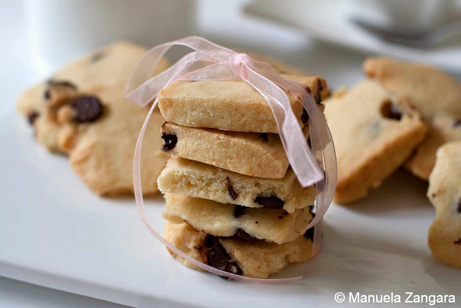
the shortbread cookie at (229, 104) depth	26 cm
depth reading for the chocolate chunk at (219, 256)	28 cm
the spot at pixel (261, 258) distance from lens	28 cm
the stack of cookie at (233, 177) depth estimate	27 cm
